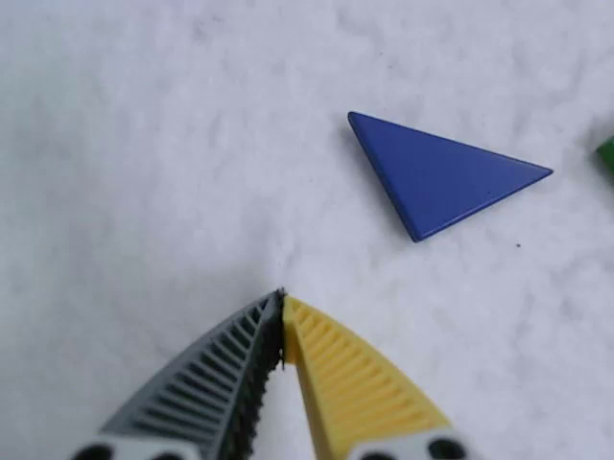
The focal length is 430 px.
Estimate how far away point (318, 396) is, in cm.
9.0
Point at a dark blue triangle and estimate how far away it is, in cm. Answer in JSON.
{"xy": [442, 176], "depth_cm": 13.0}
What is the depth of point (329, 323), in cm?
11.3
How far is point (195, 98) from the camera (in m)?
0.149
